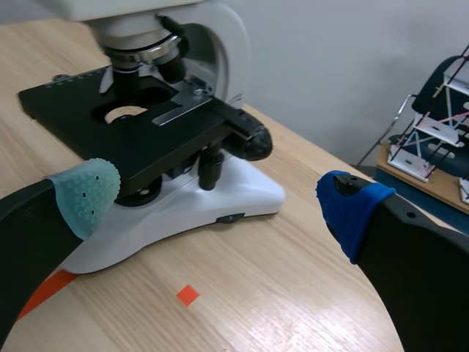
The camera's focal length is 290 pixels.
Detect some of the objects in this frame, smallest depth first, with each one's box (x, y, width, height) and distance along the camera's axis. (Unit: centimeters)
white and black microscope: [19, 0, 265, 274]; 26.4 cm
orange tape strip: [17, 270, 61, 50]; 31.5 cm
orange square sticker: [177, 285, 23, 22]; 34.0 cm
dark chair: [358, 56, 111, 110]; 110.2 cm

